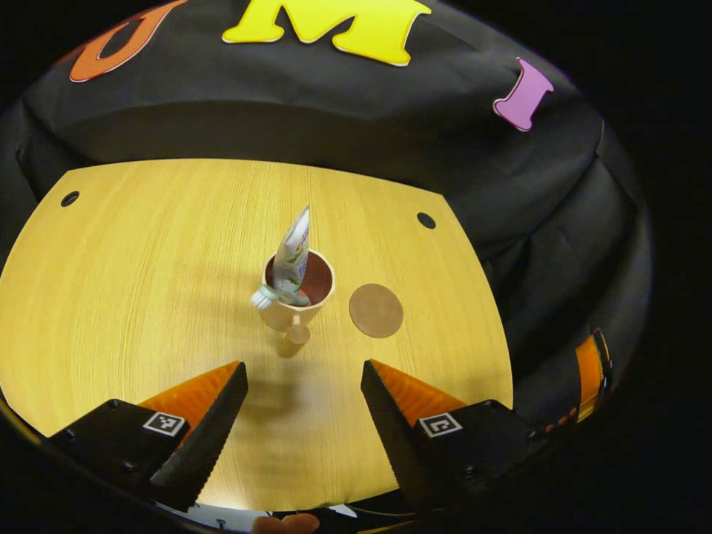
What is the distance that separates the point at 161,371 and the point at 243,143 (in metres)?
0.550

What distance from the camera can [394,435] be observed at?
0.257ft

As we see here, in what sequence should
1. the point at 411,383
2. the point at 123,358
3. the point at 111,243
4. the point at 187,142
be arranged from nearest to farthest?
the point at 411,383 → the point at 123,358 → the point at 111,243 → the point at 187,142

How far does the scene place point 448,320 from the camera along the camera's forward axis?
42.9 cm

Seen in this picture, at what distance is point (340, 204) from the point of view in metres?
0.506

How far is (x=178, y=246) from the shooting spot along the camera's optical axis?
0.298 m

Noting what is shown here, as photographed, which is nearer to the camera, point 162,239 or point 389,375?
point 389,375

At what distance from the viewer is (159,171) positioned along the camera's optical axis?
1.206 ft

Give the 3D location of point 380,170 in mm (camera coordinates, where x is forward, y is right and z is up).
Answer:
(615, 79, 303)

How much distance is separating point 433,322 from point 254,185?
47.5 cm

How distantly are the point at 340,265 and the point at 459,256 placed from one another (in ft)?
1.107

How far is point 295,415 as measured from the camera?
0.235 m

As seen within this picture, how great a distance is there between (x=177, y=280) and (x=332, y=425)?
0.316 m

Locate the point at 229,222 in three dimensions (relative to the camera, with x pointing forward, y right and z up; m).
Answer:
(0.365, -0.217, 0.091)

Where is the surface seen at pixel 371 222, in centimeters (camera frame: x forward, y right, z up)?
(50.9, 3.7, 11.0)

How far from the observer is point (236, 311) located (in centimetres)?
28.5

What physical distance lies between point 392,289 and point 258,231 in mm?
262

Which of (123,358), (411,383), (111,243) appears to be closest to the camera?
(411,383)

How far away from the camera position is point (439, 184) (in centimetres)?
69.3

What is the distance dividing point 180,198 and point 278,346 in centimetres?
37.0

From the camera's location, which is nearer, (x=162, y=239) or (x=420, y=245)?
(x=162, y=239)

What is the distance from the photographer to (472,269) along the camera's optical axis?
1.823 ft
